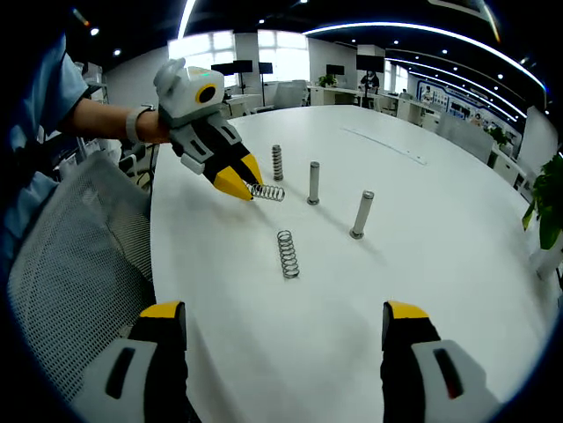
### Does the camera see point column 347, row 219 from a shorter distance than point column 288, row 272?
no

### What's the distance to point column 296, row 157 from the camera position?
about 38 centimetres

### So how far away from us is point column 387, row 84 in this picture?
about 452 centimetres

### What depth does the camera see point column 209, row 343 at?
about 12 centimetres

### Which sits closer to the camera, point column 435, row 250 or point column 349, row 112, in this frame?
point column 435, row 250

